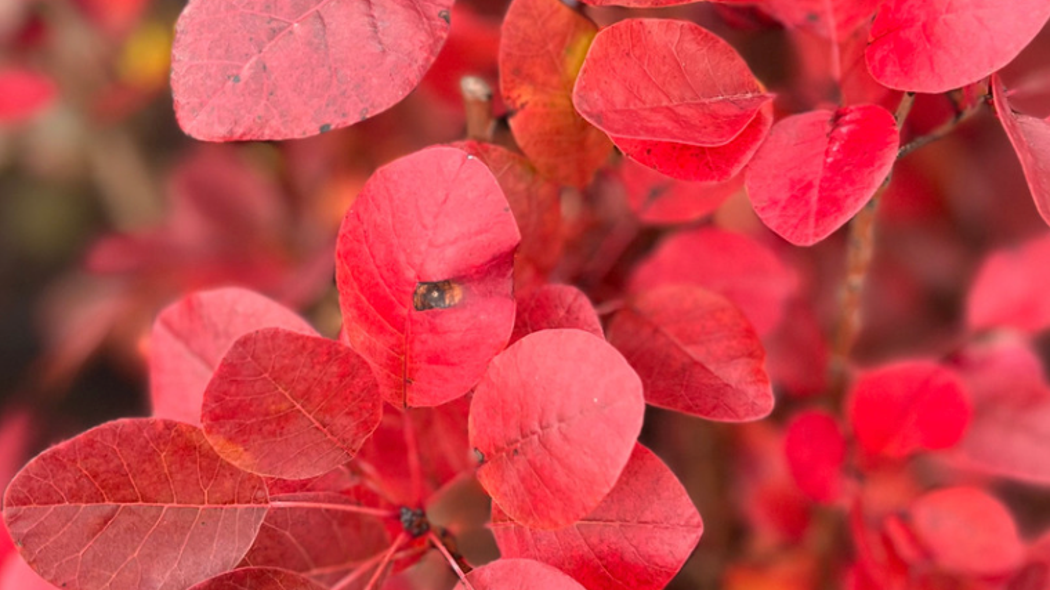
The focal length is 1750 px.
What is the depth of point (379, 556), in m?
0.330
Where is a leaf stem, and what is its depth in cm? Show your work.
Location: (328, 503)
Edge pixels: (270, 498), (398, 511)
Apparent span = sqrt((398 - 270)**2 + (511 - 498)**2) = 129 px
True span ~ 2.4 cm
Depth = focal length * true span / apparent span = 1750 * 2.4 / 129 = 32.6 cm
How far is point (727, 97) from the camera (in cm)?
30.9
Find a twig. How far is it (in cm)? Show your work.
Location: (858, 267)
Edge pixels: (837, 388), (907, 93)
Apparent span = sqrt((907 - 837)**2 + (388 - 93)**2) = 303 px
True span ~ 6.1 cm
Depth = focal length * true span / apparent span = 1750 * 6.1 / 303 = 35.2 cm
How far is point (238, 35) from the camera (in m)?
0.296
